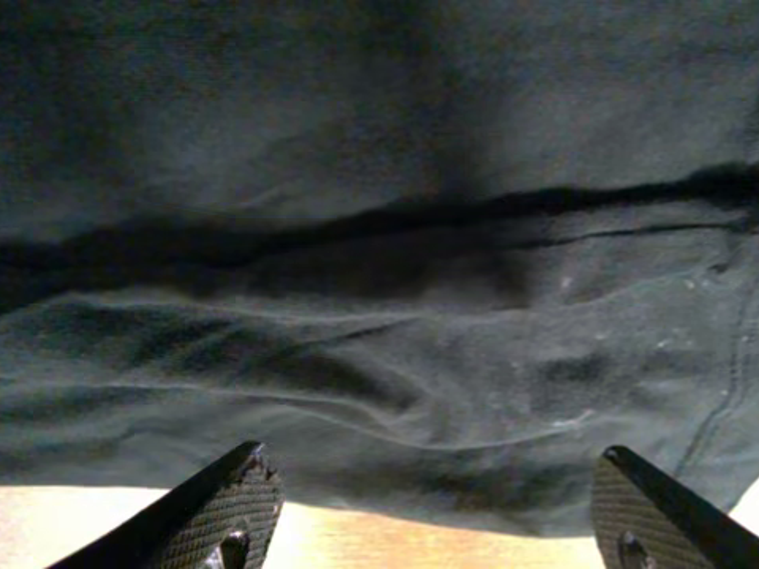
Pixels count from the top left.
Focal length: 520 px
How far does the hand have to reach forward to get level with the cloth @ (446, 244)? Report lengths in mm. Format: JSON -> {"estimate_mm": 35}
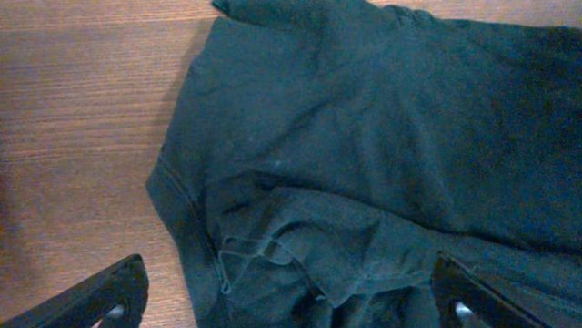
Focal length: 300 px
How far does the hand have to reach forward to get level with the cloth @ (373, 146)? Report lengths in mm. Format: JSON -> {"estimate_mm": 122}
